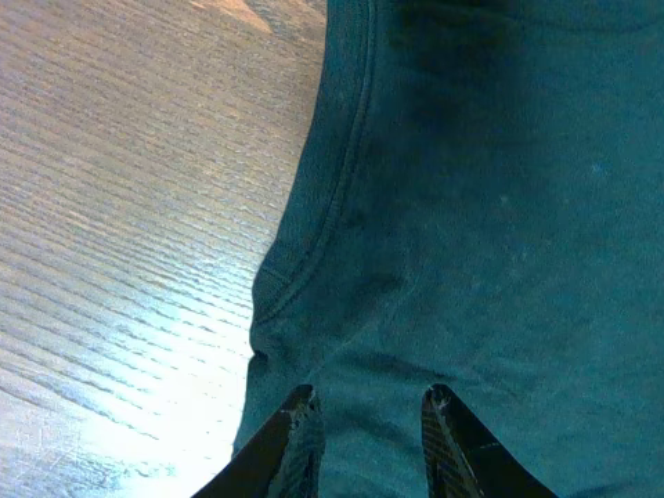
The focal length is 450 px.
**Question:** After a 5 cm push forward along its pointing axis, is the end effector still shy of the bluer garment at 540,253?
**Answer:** Yes

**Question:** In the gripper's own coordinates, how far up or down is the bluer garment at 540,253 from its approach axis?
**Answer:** The gripper should go 2.2 cm down.

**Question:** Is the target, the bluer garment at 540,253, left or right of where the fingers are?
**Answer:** Right, no doubt.

